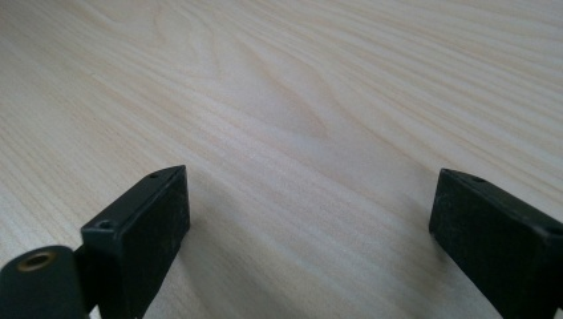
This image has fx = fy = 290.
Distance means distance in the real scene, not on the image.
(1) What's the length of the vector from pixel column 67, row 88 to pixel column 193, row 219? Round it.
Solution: They're about 9 centimetres apart.
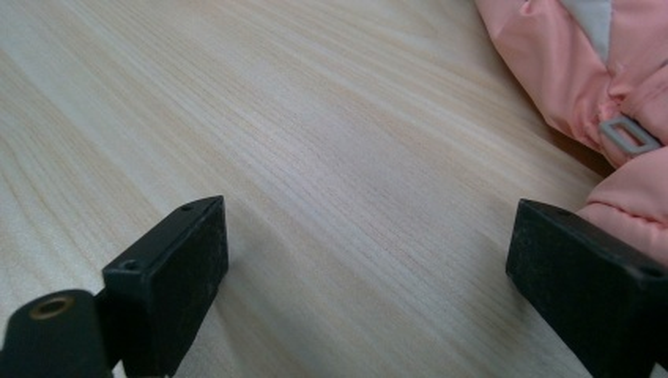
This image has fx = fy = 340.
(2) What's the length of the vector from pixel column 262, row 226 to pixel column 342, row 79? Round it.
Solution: They're about 7 centimetres apart.
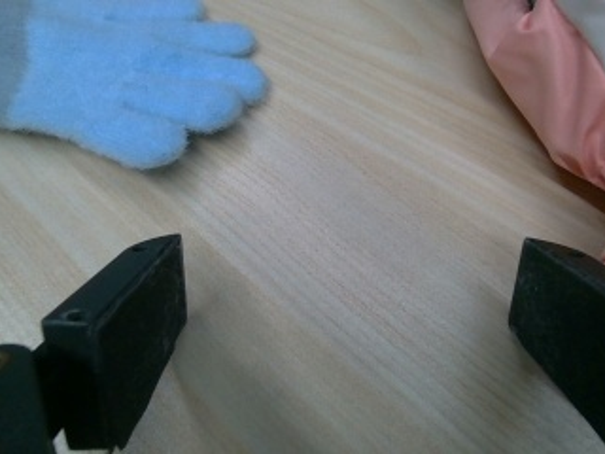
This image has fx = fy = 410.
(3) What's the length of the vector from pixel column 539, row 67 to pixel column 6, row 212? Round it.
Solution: They're about 15 centimetres apart.
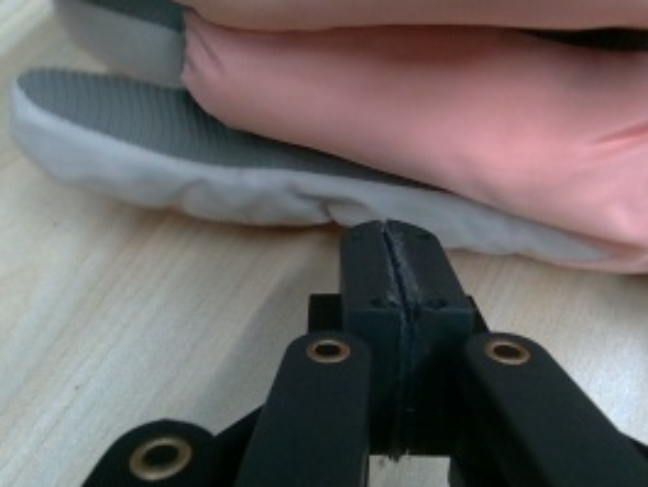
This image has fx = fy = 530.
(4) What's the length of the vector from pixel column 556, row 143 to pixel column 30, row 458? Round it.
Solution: They're about 12 centimetres apart.
